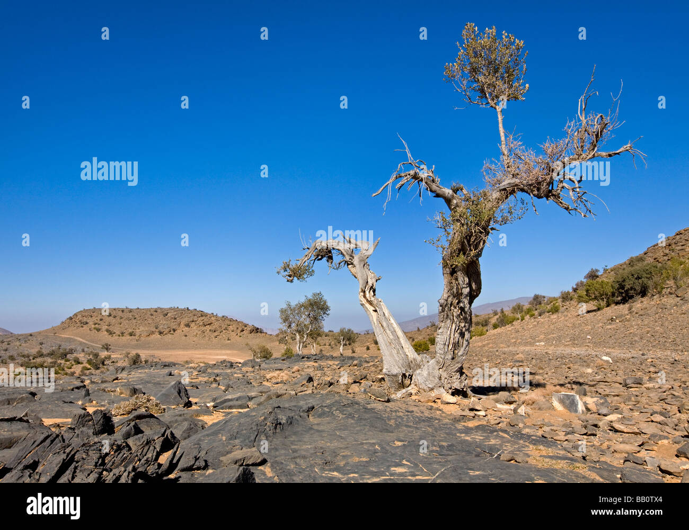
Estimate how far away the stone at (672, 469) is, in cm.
614.5
